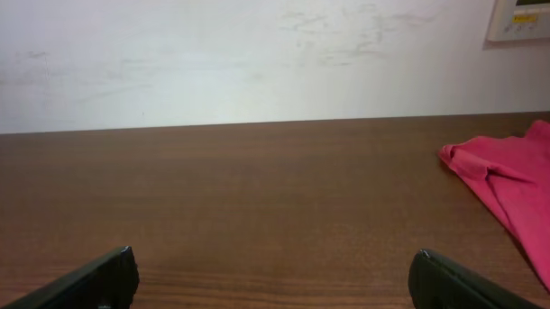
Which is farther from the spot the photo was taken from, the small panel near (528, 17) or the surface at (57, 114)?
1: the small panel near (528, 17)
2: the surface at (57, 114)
2
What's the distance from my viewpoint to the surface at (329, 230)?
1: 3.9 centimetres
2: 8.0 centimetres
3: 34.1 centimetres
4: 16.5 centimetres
3
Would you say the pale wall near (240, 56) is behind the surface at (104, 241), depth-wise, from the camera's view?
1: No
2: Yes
2
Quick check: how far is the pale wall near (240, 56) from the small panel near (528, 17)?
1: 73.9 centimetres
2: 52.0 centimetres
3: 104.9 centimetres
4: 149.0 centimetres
2
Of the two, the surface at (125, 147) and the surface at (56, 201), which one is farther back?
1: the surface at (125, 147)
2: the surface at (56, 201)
1
